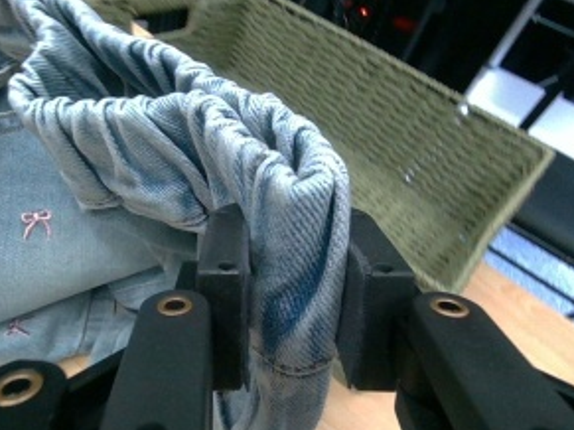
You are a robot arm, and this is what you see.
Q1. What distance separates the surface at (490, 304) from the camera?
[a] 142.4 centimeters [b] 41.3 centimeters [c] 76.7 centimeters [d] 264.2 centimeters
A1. b

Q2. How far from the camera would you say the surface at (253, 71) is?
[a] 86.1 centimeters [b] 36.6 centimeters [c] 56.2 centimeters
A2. c

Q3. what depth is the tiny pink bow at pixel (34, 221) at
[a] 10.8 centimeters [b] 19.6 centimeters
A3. b

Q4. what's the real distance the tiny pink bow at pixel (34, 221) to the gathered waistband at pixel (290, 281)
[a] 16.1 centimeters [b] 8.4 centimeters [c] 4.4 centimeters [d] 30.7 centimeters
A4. a

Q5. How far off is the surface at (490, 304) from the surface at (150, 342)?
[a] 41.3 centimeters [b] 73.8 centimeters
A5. a

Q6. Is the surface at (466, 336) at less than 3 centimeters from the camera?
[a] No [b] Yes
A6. a

